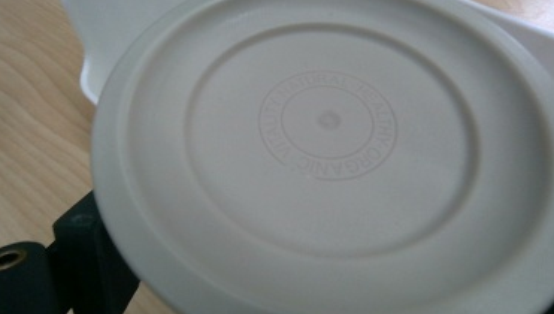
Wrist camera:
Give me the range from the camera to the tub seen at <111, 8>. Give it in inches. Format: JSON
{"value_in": 6.9}
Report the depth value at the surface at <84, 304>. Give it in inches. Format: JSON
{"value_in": 2.7}
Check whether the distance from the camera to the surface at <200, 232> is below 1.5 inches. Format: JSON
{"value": false}
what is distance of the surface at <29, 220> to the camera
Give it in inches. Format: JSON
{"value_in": 7.4}
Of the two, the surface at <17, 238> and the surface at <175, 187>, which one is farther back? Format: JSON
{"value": "surface at <17, 238>"}
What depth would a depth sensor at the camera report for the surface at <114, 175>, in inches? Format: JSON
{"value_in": 2.6}
